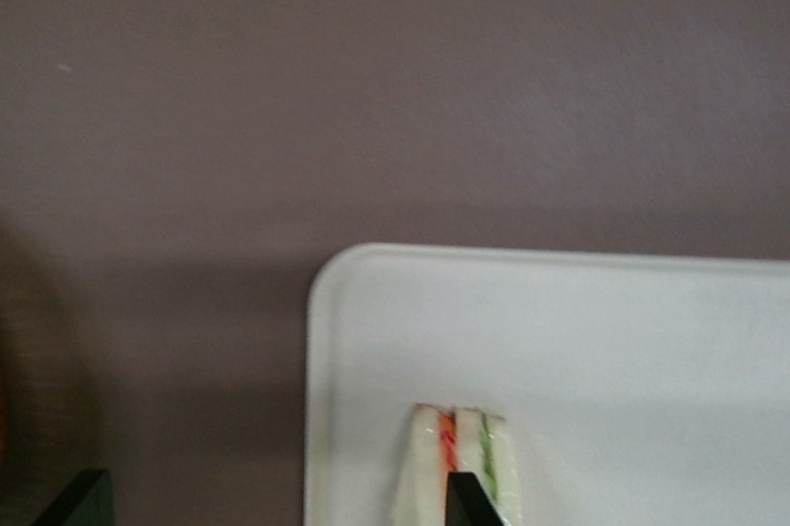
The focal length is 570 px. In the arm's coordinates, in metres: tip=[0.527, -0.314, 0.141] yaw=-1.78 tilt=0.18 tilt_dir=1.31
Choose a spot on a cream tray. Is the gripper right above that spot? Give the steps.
Cream tray: pixel (642, 363)
Going straight down, the gripper lands at: (349, 357)
Offset right in the picture: about 0.143 m
Offset up in the picture: about 0.002 m
Picture right, in the arm's axes = (cos(yaw), sin(yaw)) = (cos(-1.78), sin(-1.78)) = (-0.208, -0.978)
Picture up, in the arm's axes = (-sin(yaw), cos(yaw)) = (0.978, -0.208)
Move = offset right * picture right + offset up * picture up = 0.143 * (-0.208, -0.978) + 0.002 * (0.978, -0.208) = (-0.028, -0.140) m
New position = tip + move = (0.527, -0.314) + (-0.028, -0.140) = (0.499, -0.454) m
Distance to move = sqrt((-0.028)^2 + (-0.140)^2) = 0.143 m
Lined up (within 0.02 m)? 0.143 >= 0.02, so no
